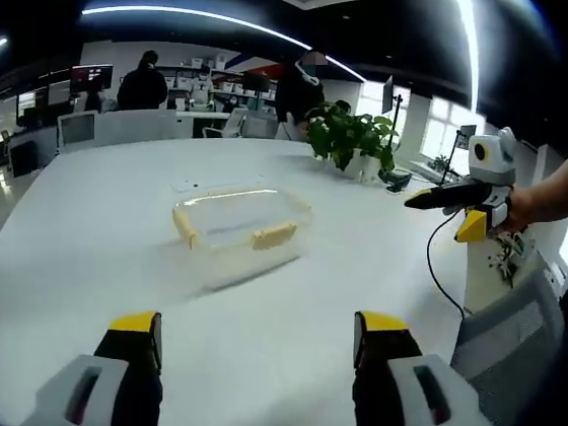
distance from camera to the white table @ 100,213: 29.1 centimetres
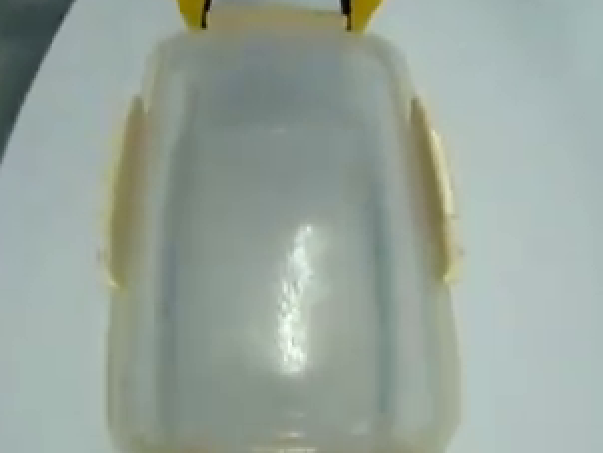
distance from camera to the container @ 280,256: 17.4 centimetres
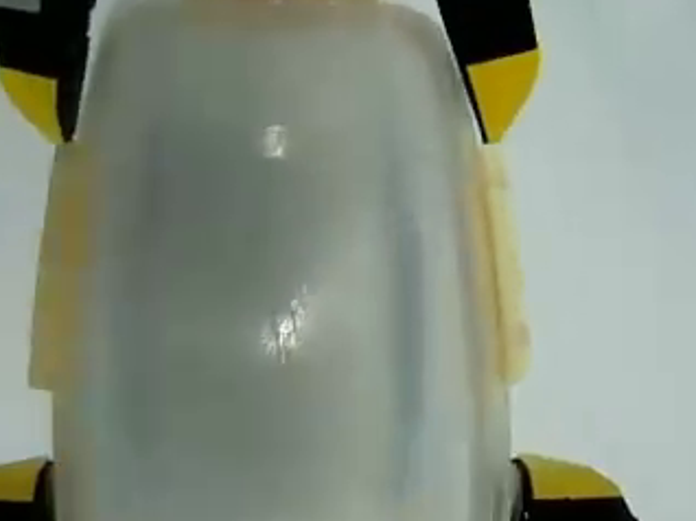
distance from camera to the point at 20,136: 16.9 centimetres
